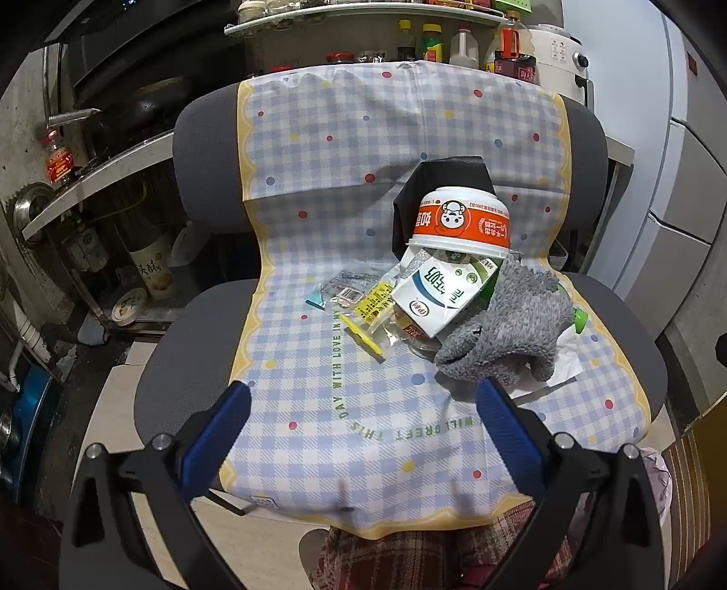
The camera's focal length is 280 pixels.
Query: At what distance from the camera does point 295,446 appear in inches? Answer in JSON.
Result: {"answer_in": 10.0}
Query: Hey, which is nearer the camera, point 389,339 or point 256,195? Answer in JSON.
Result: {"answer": "point 389,339"}
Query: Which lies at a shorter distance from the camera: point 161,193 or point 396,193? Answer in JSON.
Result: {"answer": "point 396,193"}
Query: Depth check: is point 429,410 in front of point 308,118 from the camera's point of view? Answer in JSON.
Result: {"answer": true}
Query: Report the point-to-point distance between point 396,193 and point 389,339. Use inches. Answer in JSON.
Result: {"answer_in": 9.0}
